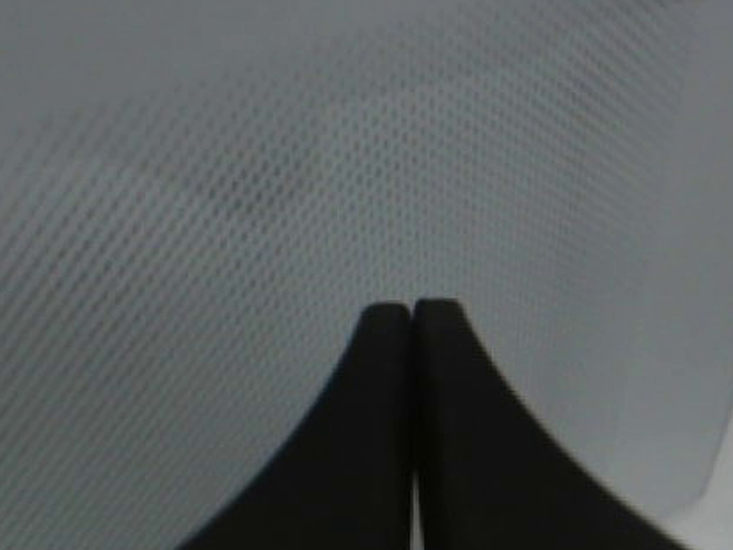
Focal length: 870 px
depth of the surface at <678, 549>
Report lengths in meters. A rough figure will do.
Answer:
The depth is 0.07 m.
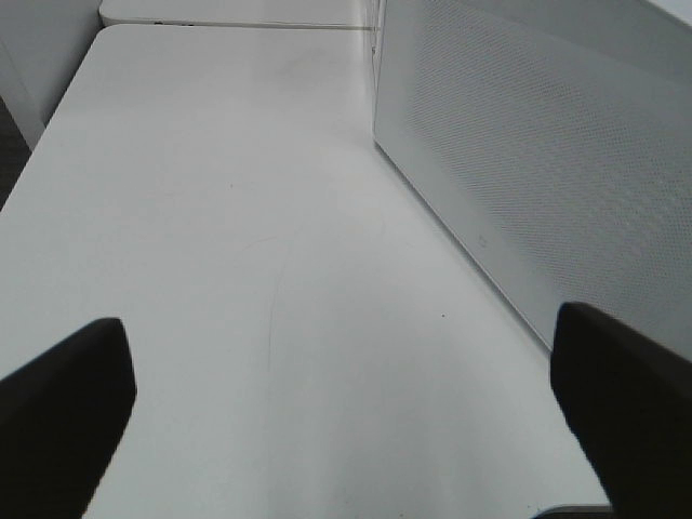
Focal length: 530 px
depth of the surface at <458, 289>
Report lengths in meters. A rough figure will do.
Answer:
The depth is 0.44 m.
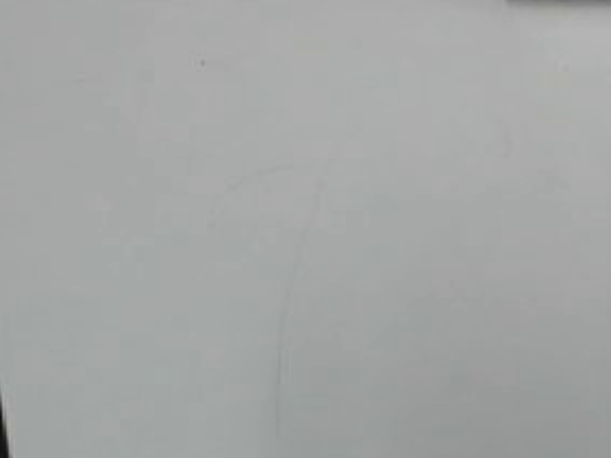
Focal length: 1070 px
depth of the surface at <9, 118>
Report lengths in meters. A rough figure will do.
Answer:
The depth is 0.50 m.
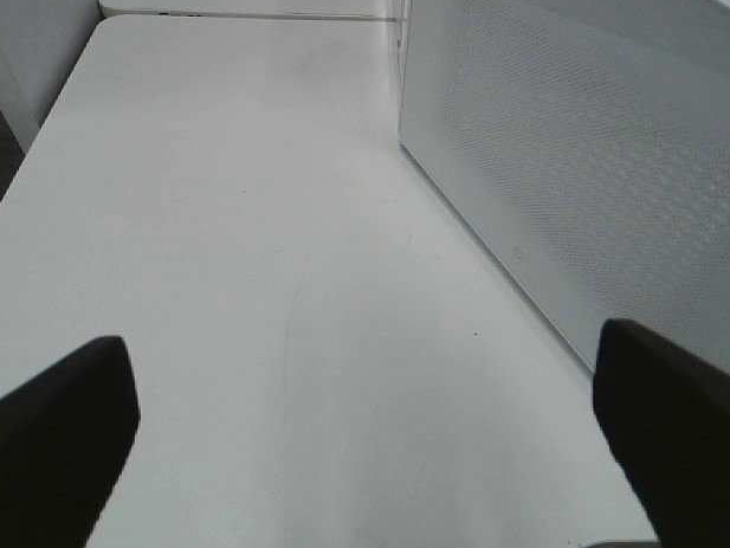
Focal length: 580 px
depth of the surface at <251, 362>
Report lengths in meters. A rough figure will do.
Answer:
The depth is 0.40 m.
